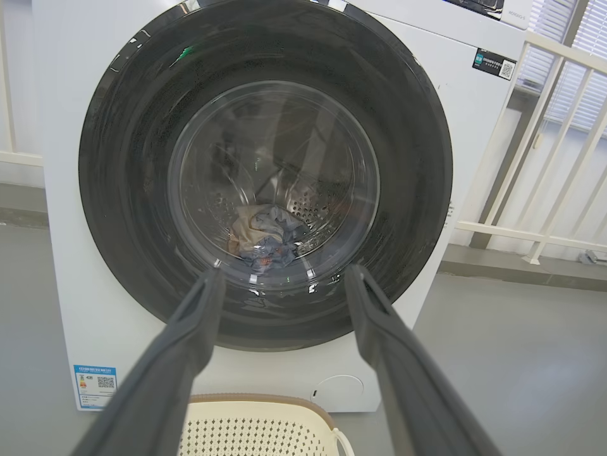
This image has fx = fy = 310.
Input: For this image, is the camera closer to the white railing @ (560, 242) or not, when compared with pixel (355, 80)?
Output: no
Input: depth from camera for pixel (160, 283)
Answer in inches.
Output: About 15.8in.
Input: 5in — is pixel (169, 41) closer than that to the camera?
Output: no
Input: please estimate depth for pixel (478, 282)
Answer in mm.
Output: The depth is 1268mm.
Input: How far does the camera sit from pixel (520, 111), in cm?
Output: Approximately 114.2cm.
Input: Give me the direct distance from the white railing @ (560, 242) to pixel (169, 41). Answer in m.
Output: Estimated: 1.588m.
